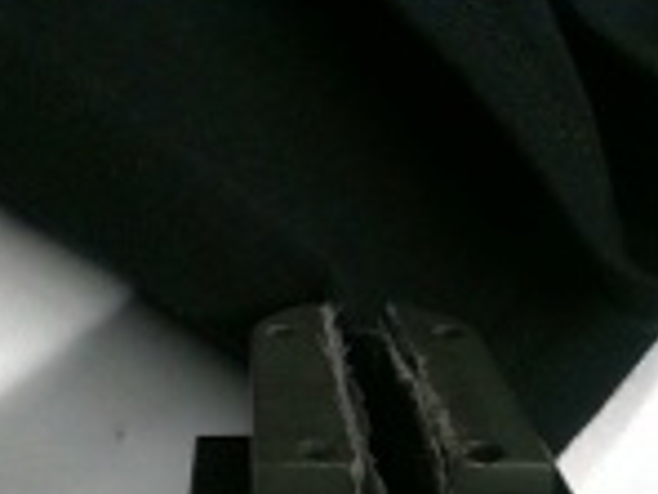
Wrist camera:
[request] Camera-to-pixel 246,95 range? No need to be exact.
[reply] About 125 mm from the camera.
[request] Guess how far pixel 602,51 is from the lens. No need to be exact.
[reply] Maybe 148 mm.
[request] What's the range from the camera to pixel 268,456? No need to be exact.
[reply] Pixel 268,456 sits about 75 mm away.
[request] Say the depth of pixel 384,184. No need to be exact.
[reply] Around 133 mm.
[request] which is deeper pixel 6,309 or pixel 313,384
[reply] Pixel 6,309 is the more distant one.
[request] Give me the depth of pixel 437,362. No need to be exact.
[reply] It's roughly 92 mm from the lens.
